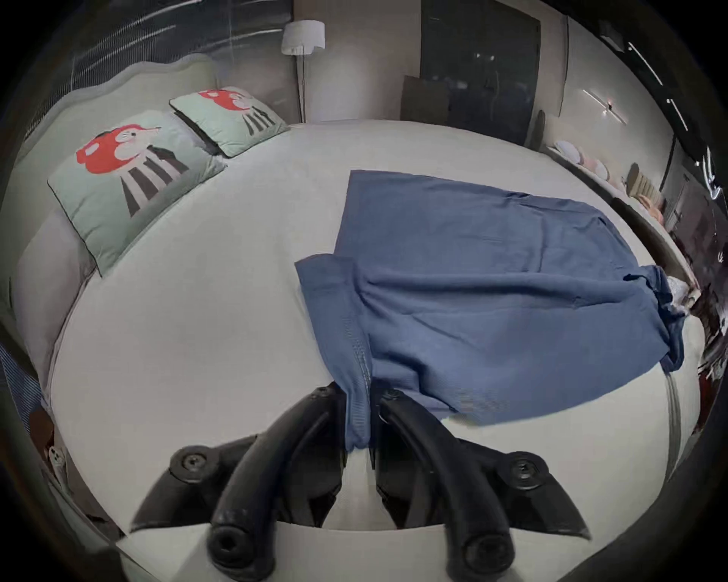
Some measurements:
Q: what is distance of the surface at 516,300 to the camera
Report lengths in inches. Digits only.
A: 6
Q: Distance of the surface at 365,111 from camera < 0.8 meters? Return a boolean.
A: false
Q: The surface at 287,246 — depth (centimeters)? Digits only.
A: 21
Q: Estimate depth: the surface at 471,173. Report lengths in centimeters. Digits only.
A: 36
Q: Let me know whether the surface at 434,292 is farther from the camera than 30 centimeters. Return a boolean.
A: false
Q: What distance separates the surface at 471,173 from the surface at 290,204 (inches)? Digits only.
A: 14
